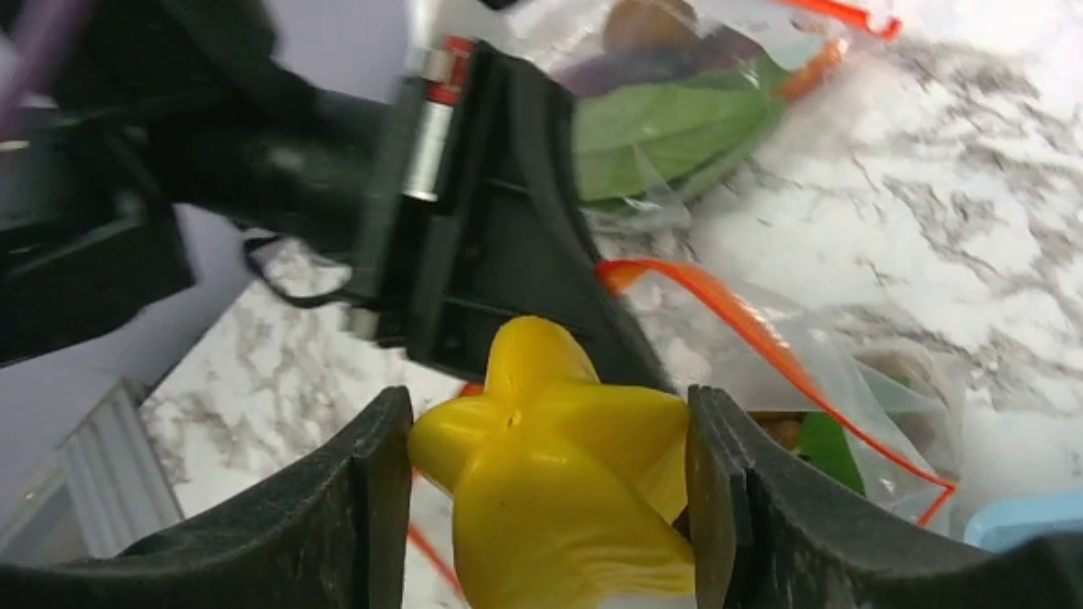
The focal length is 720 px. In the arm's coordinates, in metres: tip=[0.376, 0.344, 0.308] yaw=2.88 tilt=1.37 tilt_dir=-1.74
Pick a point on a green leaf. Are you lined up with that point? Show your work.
Green leaf: pixel (644, 136)
Spot straight below the gripper: (555, 400)
Gap right in the image ~ -0.040 m, ignoring height (the point only appears right of the landing spot because of the viewpoint)
Gap up in the image ~ 0.248 m
Image right, in the arm's axes = (cos(yaw), sin(yaw)) = (cos(2.88), sin(2.88)) = (-0.966, 0.259)
Image up, in the arm's axes = (-sin(yaw), cos(yaw)) = (-0.259, -0.966)
Move = gap right * image right + gap up * image up = -0.040 * (-0.966, 0.259) + 0.248 * (-0.259, -0.966) = (-0.026, -0.250) m
New position = tip + move = (0.376, 0.344) + (-0.026, -0.250) = (0.350, 0.094) m
Length of the move = sqrt((-0.026)**2 + (-0.250)**2) = 0.251 m
Lined up (within 0.02 m)? 0.251 >= 0.02, so no
